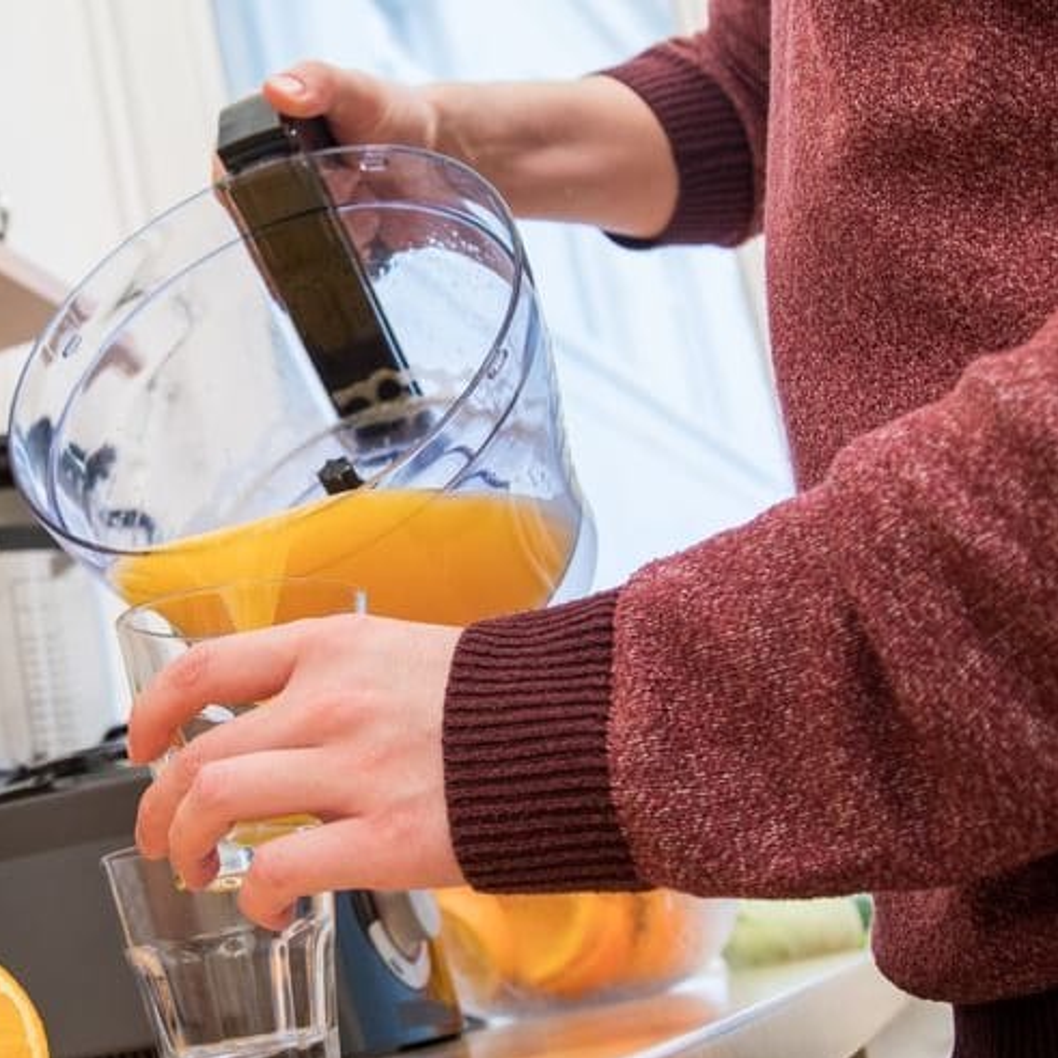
Relative to the camera, the empty glass @ [229, 985] sits at a depth of 1012 mm.
Measured from the camera, the closer of the drinking glass @ [214, 621] and the ribbed cuff @ [535, 753] is the ribbed cuff.
Looking at point [100, 395] and point [1026, 610], the one further back is point [100, 395].
From where the picture was taken, point [1022, 20] is about 825 mm away.
